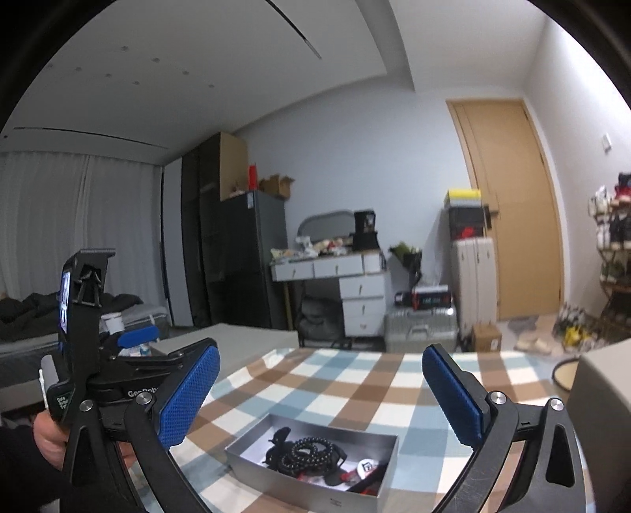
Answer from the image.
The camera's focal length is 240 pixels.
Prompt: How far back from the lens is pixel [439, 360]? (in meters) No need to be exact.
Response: 0.09 meters.

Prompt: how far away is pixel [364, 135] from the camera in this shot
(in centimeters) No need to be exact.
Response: 210 centimeters.

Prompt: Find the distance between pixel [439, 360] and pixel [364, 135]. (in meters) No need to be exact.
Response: 2.48 meters.

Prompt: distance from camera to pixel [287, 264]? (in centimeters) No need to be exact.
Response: 202 centimeters.

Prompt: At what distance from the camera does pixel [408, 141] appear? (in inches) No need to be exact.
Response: 76 inches.

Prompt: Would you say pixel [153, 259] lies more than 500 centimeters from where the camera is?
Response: No.

